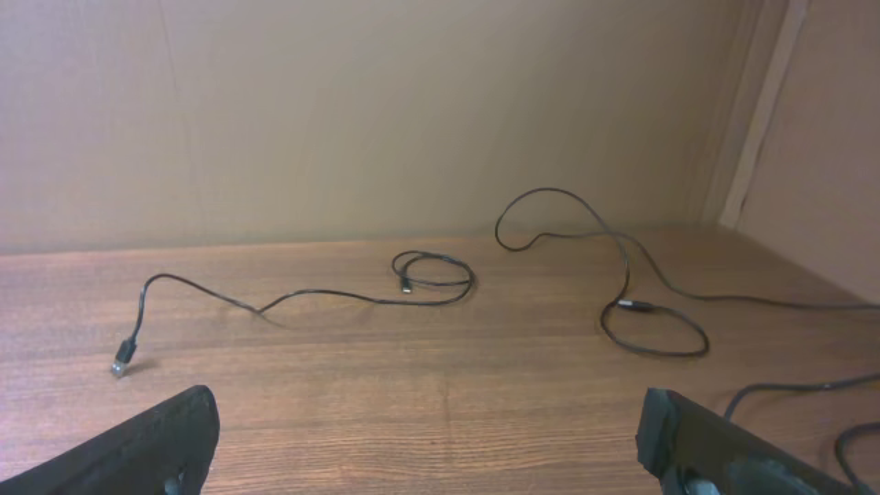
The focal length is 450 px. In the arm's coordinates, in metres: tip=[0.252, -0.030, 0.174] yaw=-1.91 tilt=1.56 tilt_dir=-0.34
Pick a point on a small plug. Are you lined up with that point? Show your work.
Small plug: at (127, 348)
Going straight down, the gripper lands: below the picture
Gap right in the picture ≈ -0.267 m
Gap up in the picture ≈ 0.234 m
Picture right, in the arm's axes = (cos(yaw), sin(yaw)) = (cos(-1.91), sin(-1.91)) = (-0.333, -0.943)
Picture up, in the arm's axes = (-sin(yaw), cos(yaw)) = (0.943, -0.333)
Move = gap right · picture right + gap up · picture up = -0.267 · (-0.333, -0.943) + 0.234 · (0.943, -0.333) = (0.310, 0.174) m
New position = tip + move = (0.252, -0.030) + (0.310, 0.174) = (0.562, 0.144) m
Distance to move = √(0.310² + 0.174²) = 0.355 m
Lined up (within 0.02 m)? 0.355 ≥ 0.02, so no
